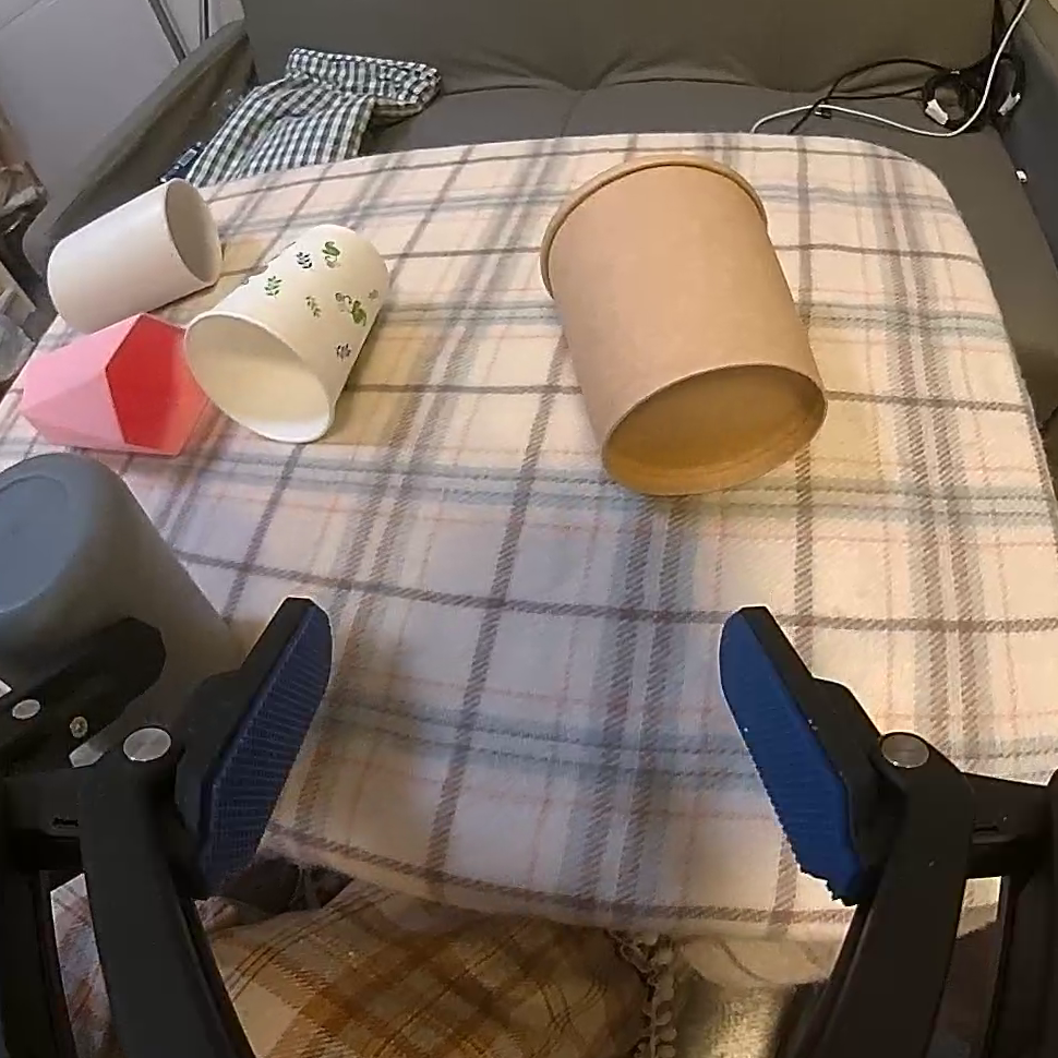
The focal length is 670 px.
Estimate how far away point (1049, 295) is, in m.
0.497
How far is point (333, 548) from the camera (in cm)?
24.6
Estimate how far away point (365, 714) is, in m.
0.203
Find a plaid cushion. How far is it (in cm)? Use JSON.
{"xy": [307, 118], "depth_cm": 81.9}
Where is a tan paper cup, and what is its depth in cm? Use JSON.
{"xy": [658, 261], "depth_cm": 19.5}
